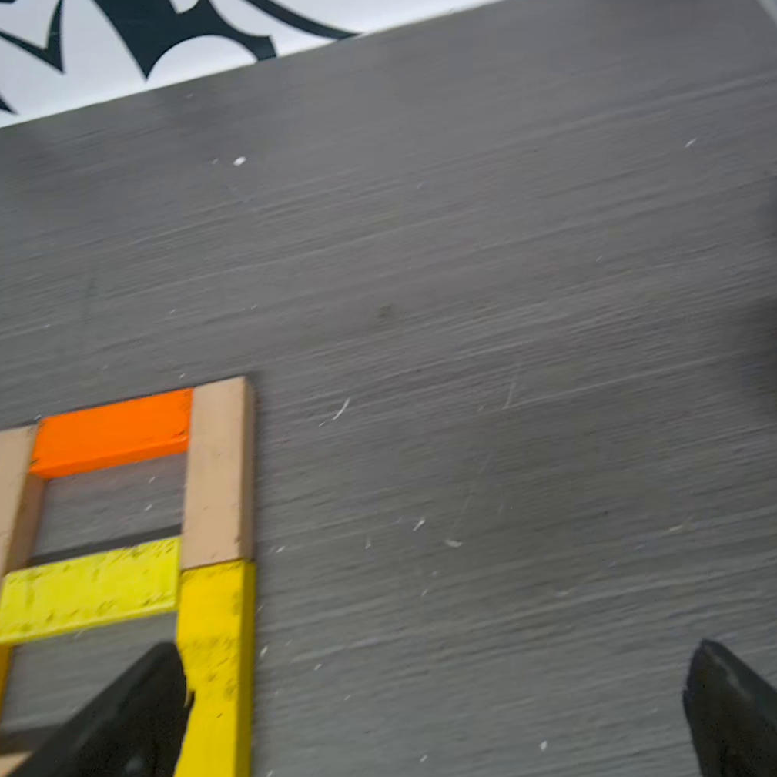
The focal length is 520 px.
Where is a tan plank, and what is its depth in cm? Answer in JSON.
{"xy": [219, 455], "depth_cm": 26.6}
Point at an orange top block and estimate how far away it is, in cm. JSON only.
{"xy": [136, 430], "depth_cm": 28.0}
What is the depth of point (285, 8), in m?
0.44
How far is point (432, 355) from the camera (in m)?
0.29
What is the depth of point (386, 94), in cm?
39.7
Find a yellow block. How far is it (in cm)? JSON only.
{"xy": [80, 593], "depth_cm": 24.7}
